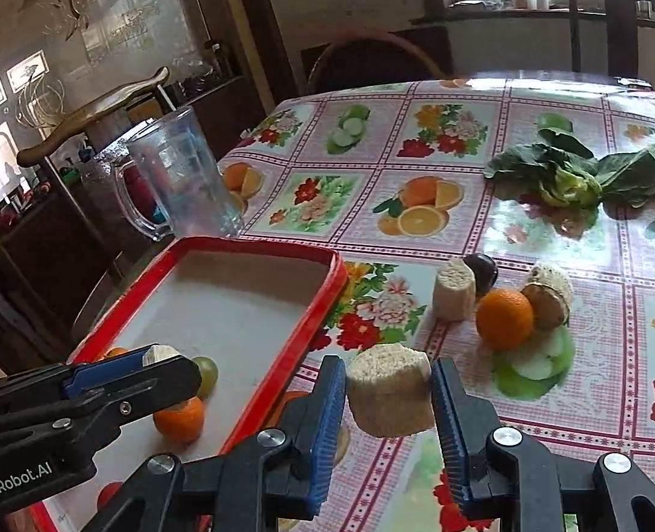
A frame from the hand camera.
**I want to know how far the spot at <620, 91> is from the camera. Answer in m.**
0.316 m

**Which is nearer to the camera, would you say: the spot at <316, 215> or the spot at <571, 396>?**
the spot at <571, 396>

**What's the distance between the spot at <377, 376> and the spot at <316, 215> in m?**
0.277 m

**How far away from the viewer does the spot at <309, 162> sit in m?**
0.449 m

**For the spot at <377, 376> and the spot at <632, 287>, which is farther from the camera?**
the spot at <632, 287>

